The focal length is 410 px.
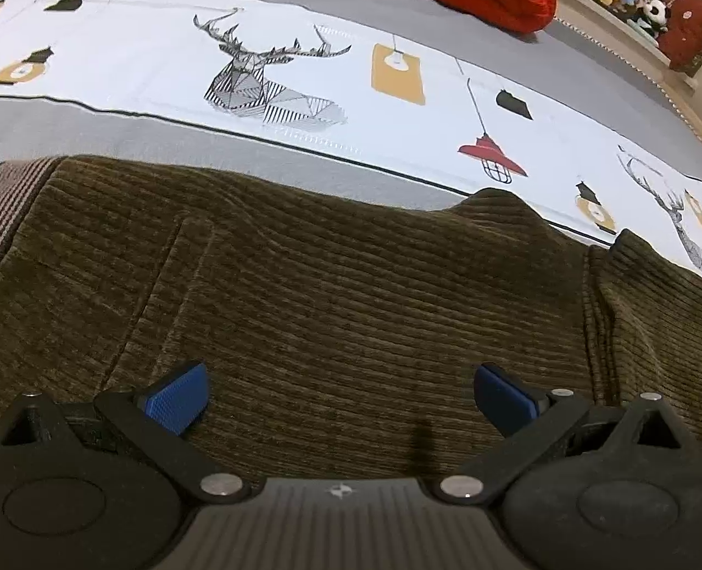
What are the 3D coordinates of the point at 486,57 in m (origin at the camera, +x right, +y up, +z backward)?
(0.218, 0.358, -0.552)

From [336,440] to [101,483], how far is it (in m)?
0.132

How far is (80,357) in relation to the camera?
0.137 m

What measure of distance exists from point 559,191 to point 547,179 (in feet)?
0.061

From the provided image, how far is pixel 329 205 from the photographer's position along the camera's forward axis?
0.767ft

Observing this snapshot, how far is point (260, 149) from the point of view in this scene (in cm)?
28.3

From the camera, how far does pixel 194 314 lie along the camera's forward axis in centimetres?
17.1

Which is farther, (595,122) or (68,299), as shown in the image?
(595,122)

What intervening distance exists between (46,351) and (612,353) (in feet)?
1.061

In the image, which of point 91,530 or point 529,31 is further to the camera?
point 529,31

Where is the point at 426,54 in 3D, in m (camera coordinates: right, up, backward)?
(0.102, 0.305, -0.477)

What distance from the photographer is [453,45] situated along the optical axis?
1.761ft

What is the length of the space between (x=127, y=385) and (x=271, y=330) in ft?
0.236

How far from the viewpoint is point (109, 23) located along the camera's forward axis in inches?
13.19

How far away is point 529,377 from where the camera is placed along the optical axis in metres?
0.230

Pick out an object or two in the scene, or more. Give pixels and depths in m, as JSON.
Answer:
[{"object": "bed", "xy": [82, 129], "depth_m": 0.245}]

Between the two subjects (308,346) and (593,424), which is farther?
(308,346)

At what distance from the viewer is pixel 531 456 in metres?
0.069
